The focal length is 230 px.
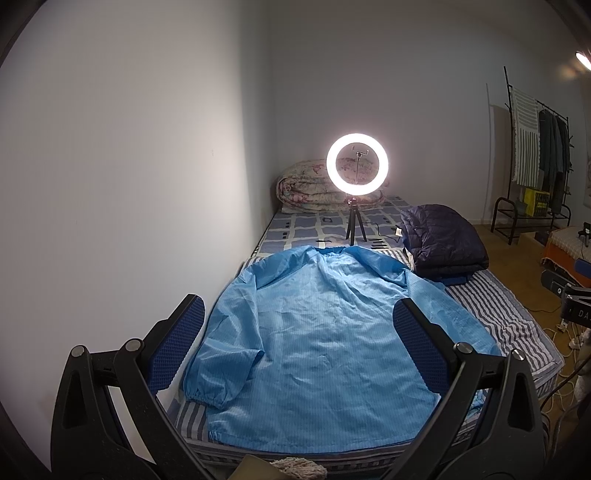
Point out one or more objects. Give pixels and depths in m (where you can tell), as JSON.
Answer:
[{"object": "striped bed", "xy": [502, 313]}, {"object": "folded dark puffer jacket", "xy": [441, 240], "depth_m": 0.652}, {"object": "large light-blue coat", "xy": [313, 343], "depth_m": 0.499}, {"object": "tripod", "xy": [356, 166], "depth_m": 0.932}, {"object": "rolled quilt", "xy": [307, 186], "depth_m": 1.426}]

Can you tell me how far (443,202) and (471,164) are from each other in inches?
20.41

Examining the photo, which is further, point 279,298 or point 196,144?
point 279,298

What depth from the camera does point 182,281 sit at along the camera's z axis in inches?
18.81

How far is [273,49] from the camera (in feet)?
4.61

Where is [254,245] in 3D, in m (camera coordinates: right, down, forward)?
(-0.197, 0.050, 1.070)

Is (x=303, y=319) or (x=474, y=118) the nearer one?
(x=303, y=319)

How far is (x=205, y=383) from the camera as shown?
0.36 metres

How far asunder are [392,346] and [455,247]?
40.4 centimetres

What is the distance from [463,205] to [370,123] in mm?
1256

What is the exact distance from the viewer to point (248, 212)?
0.99 metres

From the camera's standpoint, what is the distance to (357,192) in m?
0.95

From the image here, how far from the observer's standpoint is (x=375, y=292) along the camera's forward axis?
25.77 inches

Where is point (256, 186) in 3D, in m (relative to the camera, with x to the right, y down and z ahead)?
(-0.196, -0.244, 1.123)

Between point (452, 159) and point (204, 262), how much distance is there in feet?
7.13

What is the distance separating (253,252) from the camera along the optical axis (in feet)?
3.44

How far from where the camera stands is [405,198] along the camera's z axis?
1.86 meters

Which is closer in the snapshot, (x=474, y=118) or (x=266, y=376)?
(x=266, y=376)
